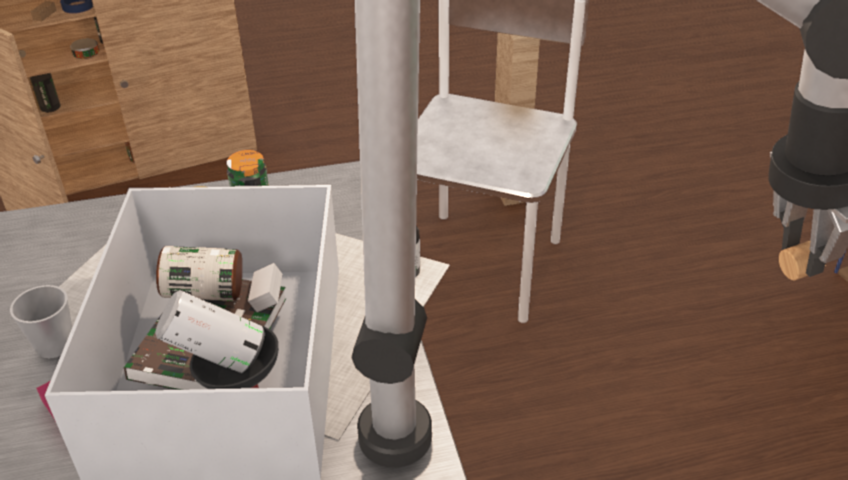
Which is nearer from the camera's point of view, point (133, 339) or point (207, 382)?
point (207, 382)

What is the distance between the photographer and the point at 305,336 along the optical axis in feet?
4.331

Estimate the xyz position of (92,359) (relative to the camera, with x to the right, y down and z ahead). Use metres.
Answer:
(-0.429, 0.155, 1.156)

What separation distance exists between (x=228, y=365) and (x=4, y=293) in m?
0.502

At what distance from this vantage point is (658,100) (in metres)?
3.534

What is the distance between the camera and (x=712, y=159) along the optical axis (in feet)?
10.539

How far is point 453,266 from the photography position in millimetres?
2777

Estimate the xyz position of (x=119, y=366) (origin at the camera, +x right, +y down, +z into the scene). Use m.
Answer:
(-0.429, 0.178, 1.259)

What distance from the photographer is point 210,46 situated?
2.977 meters

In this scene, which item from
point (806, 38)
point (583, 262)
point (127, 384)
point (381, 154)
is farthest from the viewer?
point (583, 262)

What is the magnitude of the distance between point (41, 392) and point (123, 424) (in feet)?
0.754

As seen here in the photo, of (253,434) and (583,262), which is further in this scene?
(583,262)

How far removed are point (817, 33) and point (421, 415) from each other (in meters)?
0.693

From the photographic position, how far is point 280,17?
4.152 meters

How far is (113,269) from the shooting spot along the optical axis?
1242 millimetres

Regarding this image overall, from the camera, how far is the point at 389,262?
0.947 meters

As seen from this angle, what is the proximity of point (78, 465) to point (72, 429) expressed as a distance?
0.070 metres
